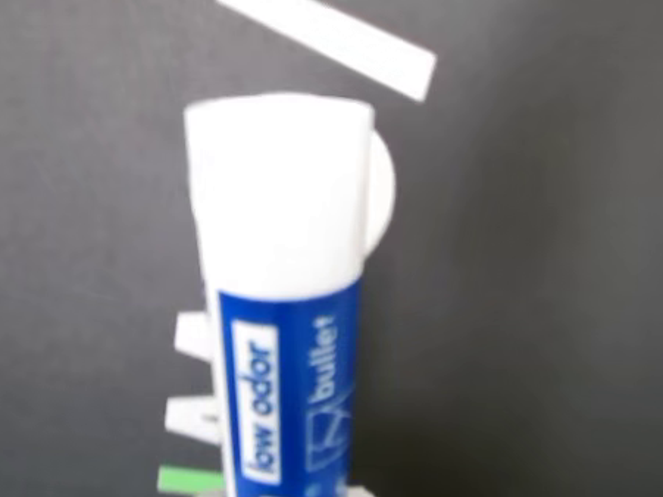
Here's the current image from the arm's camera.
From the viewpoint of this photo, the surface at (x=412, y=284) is 11 cm away.
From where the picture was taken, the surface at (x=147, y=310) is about 11 cm away.
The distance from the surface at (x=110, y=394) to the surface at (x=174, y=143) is 6 cm.
